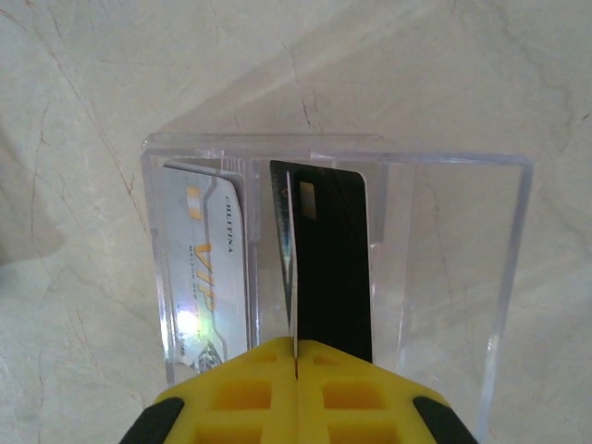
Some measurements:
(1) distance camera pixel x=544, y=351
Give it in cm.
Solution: 17.0
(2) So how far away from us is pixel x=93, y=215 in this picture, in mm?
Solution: 155
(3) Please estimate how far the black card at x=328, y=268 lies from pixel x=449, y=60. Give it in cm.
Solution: 9.8
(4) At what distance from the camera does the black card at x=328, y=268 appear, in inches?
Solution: 3.8
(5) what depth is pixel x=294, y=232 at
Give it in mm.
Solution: 95
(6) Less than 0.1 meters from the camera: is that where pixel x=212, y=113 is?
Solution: No.
